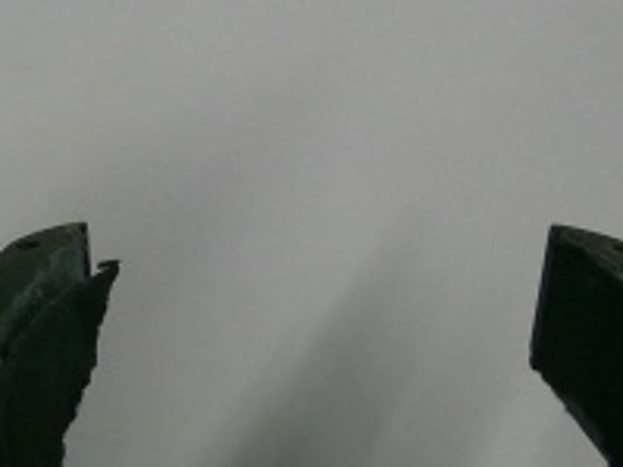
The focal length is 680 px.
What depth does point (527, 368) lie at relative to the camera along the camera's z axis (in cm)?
16.0

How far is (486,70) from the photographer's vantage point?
0.202 metres

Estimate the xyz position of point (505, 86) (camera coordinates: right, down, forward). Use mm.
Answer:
(55, -42, 200)

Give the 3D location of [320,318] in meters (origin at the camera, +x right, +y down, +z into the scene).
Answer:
(0.002, 0.020, 0.158)

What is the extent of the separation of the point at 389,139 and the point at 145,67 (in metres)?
0.071

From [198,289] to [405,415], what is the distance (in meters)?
0.054

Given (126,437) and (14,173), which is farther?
(14,173)

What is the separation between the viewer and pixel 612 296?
0.088 metres

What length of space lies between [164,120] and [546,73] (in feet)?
0.369

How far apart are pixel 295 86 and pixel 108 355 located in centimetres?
9.0

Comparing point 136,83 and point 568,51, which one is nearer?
point 136,83

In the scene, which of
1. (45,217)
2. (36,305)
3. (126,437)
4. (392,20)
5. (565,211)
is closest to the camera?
(36,305)

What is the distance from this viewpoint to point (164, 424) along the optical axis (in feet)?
0.464

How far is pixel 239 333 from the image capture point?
15.4cm

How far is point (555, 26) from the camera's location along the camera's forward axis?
0.215 metres

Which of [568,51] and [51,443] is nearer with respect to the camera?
[51,443]

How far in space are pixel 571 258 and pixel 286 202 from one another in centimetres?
8.7

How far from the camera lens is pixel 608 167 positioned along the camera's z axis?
19.1 cm

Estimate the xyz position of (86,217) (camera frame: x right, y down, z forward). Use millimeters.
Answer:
(-55, -4, 161)

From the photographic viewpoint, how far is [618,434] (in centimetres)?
8.7

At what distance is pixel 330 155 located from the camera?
0.180 metres

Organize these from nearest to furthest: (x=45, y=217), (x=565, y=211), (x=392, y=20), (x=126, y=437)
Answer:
1. (x=126, y=437)
2. (x=45, y=217)
3. (x=565, y=211)
4. (x=392, y=20)

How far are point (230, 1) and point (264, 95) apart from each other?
37 mm
